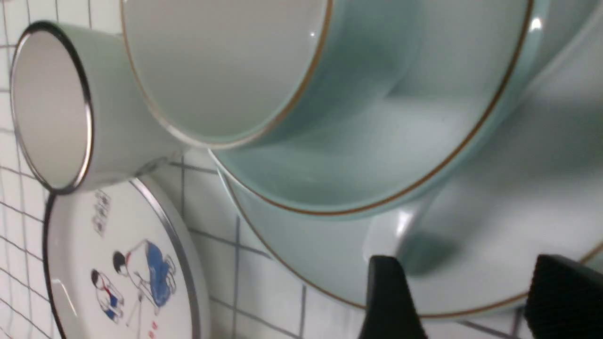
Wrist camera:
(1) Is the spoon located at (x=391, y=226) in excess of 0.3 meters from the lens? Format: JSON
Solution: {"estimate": false}
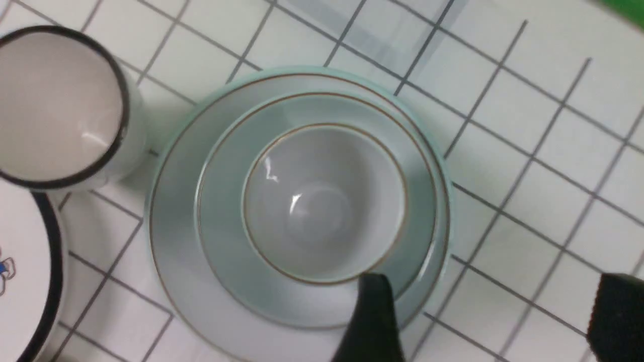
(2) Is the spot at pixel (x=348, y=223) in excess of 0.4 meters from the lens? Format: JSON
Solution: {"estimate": false}
